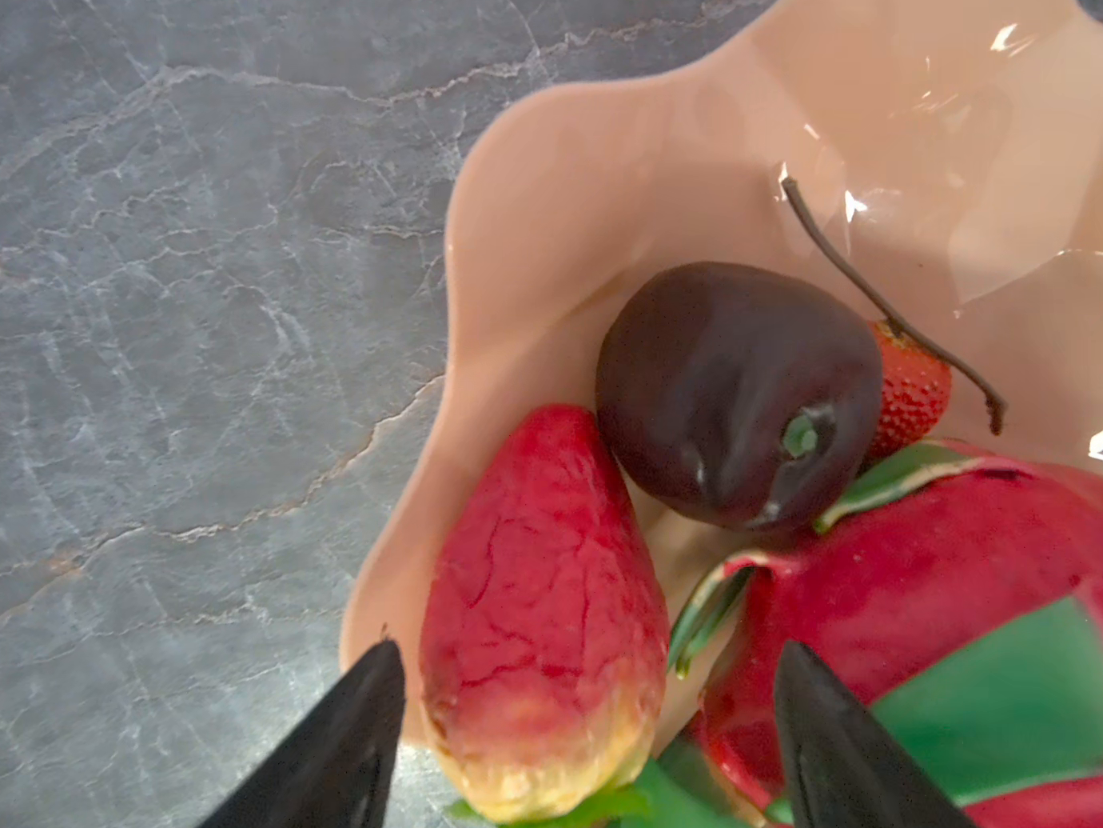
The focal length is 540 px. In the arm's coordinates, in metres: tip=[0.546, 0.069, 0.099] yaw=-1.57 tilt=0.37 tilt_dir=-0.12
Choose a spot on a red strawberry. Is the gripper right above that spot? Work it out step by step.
Red strawberry: pixel (544, 613)
Going straight down, the gripper lands at: (581, 675)
Error right in the image ≈ -0.007 m
Error up in the image ≈ 0.010 m
Image right, in the arm's axes = (cos(yaw), sin(yaw)) = (cos(-1.57), sin(-1.57)) = (0.001, -1.000)
Image up, in the arm's axes = (-sin(yaw), cos(yaw)) = (1.000, 0.001)
Move = error right × image right + error up × image up = -0.007 × (0.001, -1.000) + 0.010 × (1.000, 0.001) = (0.010, 0.007) m
Goal = tip + move = (0.546, 0.069) + (0.010, 0.007) = (0.556, 0.076) m
Length of the move = √(0.010² + 0.007²) = 0.012 m
Lined up (within 0.02 m)? 0.012 < 0.02, so yes
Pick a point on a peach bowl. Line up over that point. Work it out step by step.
Peach bowl: pixel (1083, 190)
Going straight down, the gripper lands at: (581, 675)
Error right in the image ≈ 0.141 m
Error up in the image ≈ 0.089 m
Image right, in the arm's axes = (cos(yaw), sin(yaw)) = (cos(-1.57), sin(-1.57)) = (0.001, -1.000)
Image up, in the arm's axes = (-sin(yaw), cos(yaw)) = (1.000, 0.001)
Move = error right × image right + error up × image up = 0.141 × (0.001, -1.000) + 0.089 × (1.000, 0.001) = (0.089, -0.141) m
Goal = tip + move = (0.546, 0.069) + (0.089, -0.141) = (0.635, -0.072) m
Length of the move = √(0.089² + (-0.141)²) = 0.167 m
Lined up before moving (within 0.02 m)? 0.167 ≥ 0.02, so no
